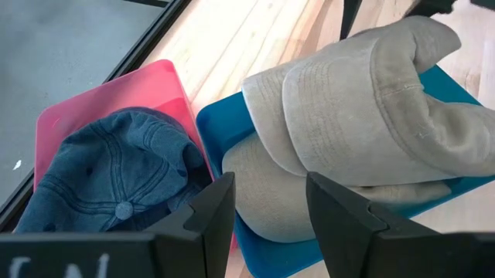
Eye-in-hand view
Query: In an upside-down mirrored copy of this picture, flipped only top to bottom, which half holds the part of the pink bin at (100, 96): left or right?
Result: left
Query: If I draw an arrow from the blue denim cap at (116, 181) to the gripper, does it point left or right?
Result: right
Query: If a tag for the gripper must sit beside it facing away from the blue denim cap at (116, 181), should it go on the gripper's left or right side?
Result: right
